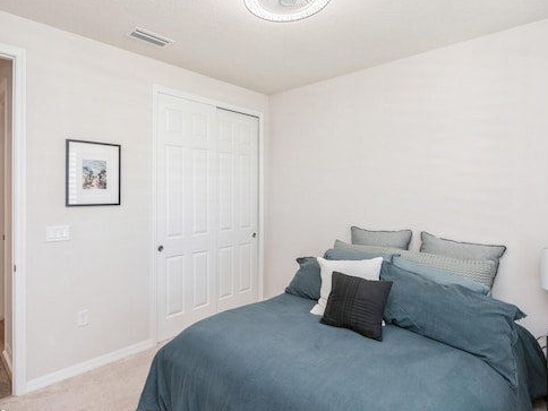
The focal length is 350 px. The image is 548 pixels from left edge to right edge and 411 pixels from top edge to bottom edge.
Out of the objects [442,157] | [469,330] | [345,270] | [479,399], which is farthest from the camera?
[442,157]

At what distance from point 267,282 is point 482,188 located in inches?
95.5

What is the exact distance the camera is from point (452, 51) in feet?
9.08

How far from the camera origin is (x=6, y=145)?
2.59 meters

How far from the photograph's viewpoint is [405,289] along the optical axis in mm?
2201

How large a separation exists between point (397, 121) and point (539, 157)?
103 cm

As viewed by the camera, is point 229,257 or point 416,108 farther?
point 229,257

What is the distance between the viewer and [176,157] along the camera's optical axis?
318 cm

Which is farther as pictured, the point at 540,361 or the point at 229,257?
the point at 229,257

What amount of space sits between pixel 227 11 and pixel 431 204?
214cm

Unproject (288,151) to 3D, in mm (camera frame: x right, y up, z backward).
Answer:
(149, 622, -3925)

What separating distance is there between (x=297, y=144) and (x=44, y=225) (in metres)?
2.54

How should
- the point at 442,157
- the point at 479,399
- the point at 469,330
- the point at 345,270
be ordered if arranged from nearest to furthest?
the point at 479,399, the point at 469,330, the point at 345,270, the point at 442,157

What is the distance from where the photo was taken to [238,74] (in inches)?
131

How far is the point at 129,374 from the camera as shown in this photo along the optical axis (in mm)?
2578

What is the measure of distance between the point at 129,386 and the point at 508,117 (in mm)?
3287

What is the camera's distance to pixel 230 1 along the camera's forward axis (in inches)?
79.0

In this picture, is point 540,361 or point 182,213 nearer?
point 540,361

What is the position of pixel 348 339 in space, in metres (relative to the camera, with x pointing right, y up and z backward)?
(0.39, -0.72, -1.94)

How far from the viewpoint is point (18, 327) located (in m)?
2.22

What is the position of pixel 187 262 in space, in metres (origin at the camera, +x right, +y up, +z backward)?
(-0.85, -0.55, -3.33)

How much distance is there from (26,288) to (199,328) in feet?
4.22

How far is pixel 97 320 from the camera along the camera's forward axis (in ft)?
8.71
